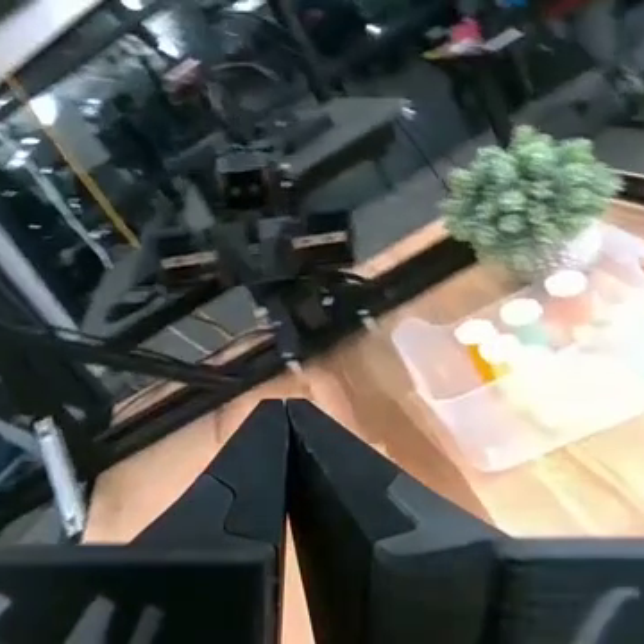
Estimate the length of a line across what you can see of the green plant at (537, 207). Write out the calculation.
Real span ≈ 12.4 cm
Edge pixels: (485, 148), (568, 242)
Apparent span = √((568 - 485)² + (242 - 148)²) = 125 px
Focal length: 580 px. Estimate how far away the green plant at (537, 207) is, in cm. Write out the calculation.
Distance from the camera = focal length · real span / apparent span = 580 · 12.4 / 125 = 57.5 cm
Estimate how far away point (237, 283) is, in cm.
56.1
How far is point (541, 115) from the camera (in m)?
3.281
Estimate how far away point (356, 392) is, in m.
0.607
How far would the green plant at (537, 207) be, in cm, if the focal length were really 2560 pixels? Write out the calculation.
Distance from the camera = focal length · real span / apparent span = 2560 · 12.4 / 125 = 254.0 cm
